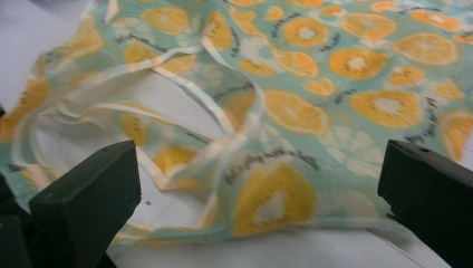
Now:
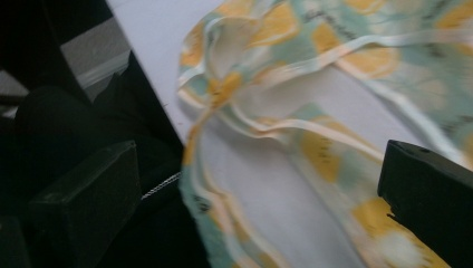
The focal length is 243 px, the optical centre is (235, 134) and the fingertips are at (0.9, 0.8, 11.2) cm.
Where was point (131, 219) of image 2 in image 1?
out of view
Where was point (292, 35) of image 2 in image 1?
[95, 51]
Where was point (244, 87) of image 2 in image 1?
[63, 90]
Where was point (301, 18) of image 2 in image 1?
[114, 40]
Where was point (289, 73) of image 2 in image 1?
[103, 77]
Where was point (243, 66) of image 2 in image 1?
[49, 73]
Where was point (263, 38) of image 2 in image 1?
[67, 55]
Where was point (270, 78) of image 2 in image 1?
[87, 83]
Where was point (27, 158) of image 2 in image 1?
out of view
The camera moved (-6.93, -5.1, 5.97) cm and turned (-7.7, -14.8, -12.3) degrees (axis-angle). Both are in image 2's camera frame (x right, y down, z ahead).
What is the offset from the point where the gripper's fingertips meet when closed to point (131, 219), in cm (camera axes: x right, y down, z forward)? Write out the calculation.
In image 1: out of view, so can't triangulate
Depth ≈ 15.8 cm
Right of the camera = (x − centre x) × depth / focal length = (131 − 235) × 15.8 / 243 = -6.8 cm
Down from the camera = (y − centre y) × depth / focal length = (219 − 134) × 15.8 / 243 = 5.5 cm
From the fingertips = (right, down, depth) − fingertips = (-6.8, 5.5, 15.8) − (0.9, 0.8, 11.2) = (-7.7, 4.7, 4.6) cm
If I closed now, would that point be between the fingertips? no
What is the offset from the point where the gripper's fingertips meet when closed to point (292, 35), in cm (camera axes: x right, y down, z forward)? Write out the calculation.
In image 1: (95, 51)
Lens distortion: small
Without the rotation = (95, 51) rotated by (7.7, 14.8, 12.3) degrees = (186, 2)
Disparity in x = 186 − 292 = -106 px
Pixels from centre = 186 − 235 = -49 px
Depth = (focal length × move right − pixels from centre × move ahead) / disparity = (243 × (-6.93) − (-49) × 5.97) / (-106) = (-1683.99 − (-292.53)) / (-106) = -1391.46 / (-106) = 13.1 cm
Right of the camera = (x − centre x) × depth / focal length = (292 − 235) × 13.1 / 243 = 3.1 cm
Down from the camera = (y − centre y) × depth / focal length = (35 − 134) × 13.1 / 243 = -5.3 cm
From the fingertips = (right, down, depth) − fingertips = (3.1, -5.3, 13.1) − (0.9, 0.8, 11.2) = (2.2, -6.1, 1.9) cm
If I closed now, would that point be between the fingertips? no
